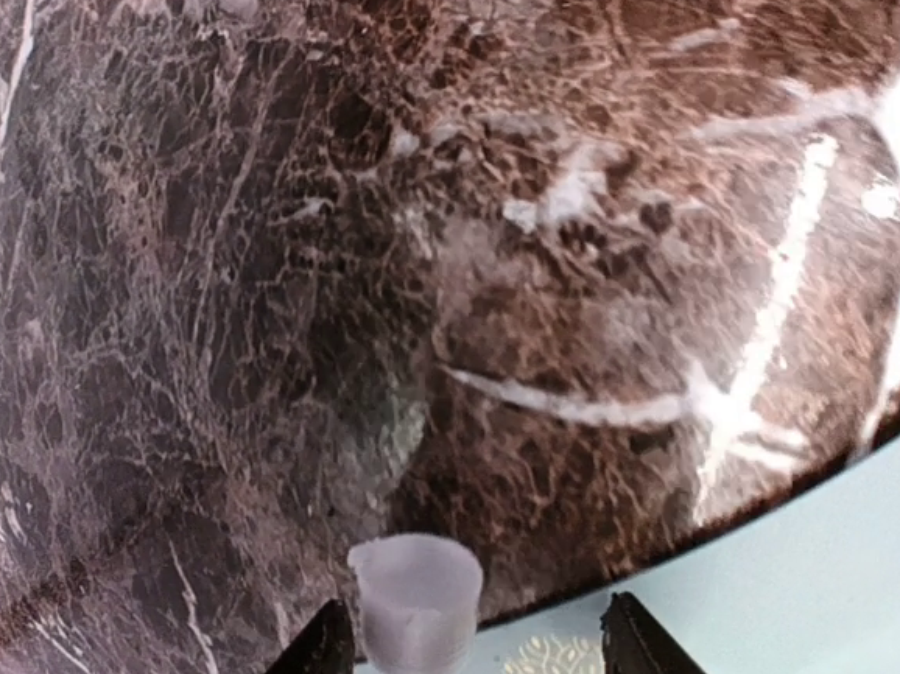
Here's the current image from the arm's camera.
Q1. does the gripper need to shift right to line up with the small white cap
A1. No.

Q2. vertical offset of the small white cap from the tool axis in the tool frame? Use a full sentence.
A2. To bring the jaws onto the small white cap vertically in the wrist view, the gripper should travel 0.8 centimetres up.

